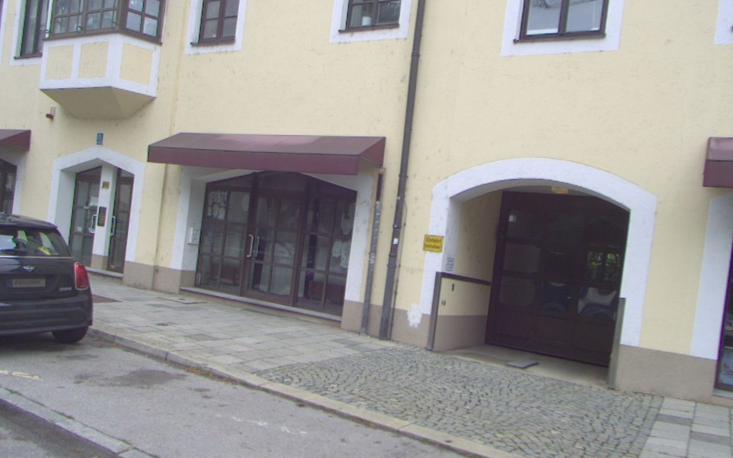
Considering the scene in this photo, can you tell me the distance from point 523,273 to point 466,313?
4.15 meters

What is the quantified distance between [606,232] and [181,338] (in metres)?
13.8

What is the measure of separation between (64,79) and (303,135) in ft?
20.1

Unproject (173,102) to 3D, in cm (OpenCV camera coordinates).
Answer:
(-409, -255, 1234)

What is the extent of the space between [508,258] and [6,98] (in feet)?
44.0

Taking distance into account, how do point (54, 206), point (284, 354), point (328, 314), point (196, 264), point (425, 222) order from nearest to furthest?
1. point (284, 354)
2. point (425, 222)
3. point (328, 314)
4. point (196, 264)
5. point (54, 206)

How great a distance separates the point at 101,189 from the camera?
13609 millimetres

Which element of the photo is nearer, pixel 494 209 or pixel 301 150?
pixel 301 150

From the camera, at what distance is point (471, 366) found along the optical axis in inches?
326

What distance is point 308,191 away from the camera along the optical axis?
10967 mm

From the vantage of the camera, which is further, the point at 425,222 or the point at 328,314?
the point at 328,314

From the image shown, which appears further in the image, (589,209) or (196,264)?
(196,264)

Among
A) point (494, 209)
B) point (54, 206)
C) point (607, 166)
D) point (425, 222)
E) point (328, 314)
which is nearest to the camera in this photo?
point (607, 166)

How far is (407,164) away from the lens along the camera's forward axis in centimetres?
949

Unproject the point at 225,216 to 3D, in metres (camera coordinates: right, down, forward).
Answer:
(-2.97, -0.25, 12.16)

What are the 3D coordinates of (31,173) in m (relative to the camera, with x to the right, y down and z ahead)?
(-8.42, -1.34, 14.53)

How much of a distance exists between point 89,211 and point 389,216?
8.38 m

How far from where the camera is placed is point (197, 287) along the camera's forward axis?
480 inches

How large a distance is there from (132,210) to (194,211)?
2.06 metres

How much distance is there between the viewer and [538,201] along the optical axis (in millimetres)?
11494

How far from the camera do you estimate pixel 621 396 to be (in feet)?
24.4

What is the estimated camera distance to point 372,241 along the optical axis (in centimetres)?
980

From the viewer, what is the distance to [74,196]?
46.9ft
